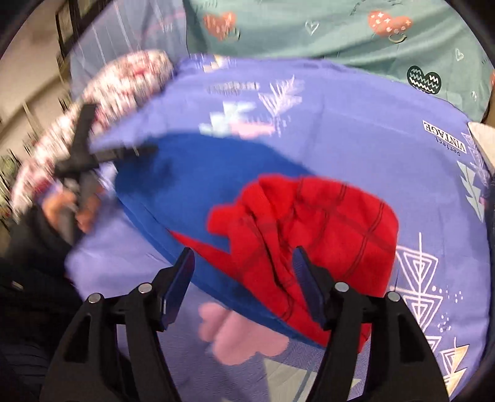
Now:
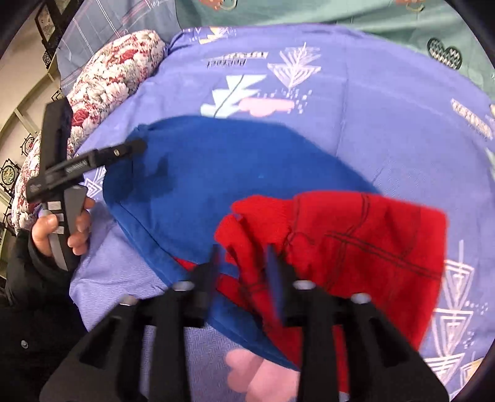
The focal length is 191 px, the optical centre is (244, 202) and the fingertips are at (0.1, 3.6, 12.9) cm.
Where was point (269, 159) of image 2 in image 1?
[248, 166]
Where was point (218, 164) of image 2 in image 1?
[209, 168]
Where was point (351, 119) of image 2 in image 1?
[320, 140]
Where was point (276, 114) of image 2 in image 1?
[259, 135]
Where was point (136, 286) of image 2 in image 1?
[133, 257]
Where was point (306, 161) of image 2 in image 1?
[279, 170]
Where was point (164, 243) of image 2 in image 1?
[164, 222]
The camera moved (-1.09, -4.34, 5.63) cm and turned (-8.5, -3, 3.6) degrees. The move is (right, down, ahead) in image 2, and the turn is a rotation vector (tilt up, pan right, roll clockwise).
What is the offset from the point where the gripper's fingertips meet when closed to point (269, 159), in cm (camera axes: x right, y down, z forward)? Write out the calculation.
Same point in image 1: (248, 166)
Lens distortion: small
Corrected for the turn = (248, 166) rotated by (8.5, 3, -3.6) degrees = (255, 135)
Disparity in y = 135 - 159 = -24 px
Pixels from centre = 135 - 202 = -67 px
Depth = (focal length * move down - pixels from centre * move ahead) / disparity = (191 * (-4.34) - (-67) * 5.63) / (-24) = (-828.94 - (-377.21)) / (-24) = -451.73 / (-24) = 18.8 cm
Right of the camera = (x - centre x) * depth / focal length = (269 - 244) * 18.8 / 191 = 2.5 cm
Down from the camera = (y - centre y) * depth / focal length = (159 - 202) * 18.8 / 191 = -4.2 cm
Offset = (right, down, depth) - fingertips = (2.5, -4.2, 18.8) - (0.1, 3.6, 12.9) = (2.4, -7.8, 5.9) cm
Between the fingers? no
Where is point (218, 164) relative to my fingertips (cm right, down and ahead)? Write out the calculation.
Same point in image 1: (209, 168)
Lens distortion: small
Corrected for the turn = (209, 168) rotated by (8.5, 3, -3.6) degrees = (215, 140)
Disparity in y = 140 - 164 = -24 px
Pixels from centre = 140 - 202 = -62 px
Depth = (focal length * move down - pixels from centre * move ahead) / disparity = (191 * (-4.34) - (-62) * 5.63) / (-24) = (-828.94 - (-349.06)) / (-24) = -479.88 / (-24) = 20.0 cm
Right of the camera = (x - centre x) * depth / focal length = (218 - 244) * 20.0 / 191 = -2.7 cm
Down from the camera = (y - centre y) * depth / focal length = (164 - 202) * 20.0 / 191 = -4.0 cm
Offset = (right, down, depth) - fingertips = (-2.7, -4.0, 20.0) - (0.1, 3.6, 12.9) = (-2.8, -7.6, 7.1) cm
Between the fingers? no
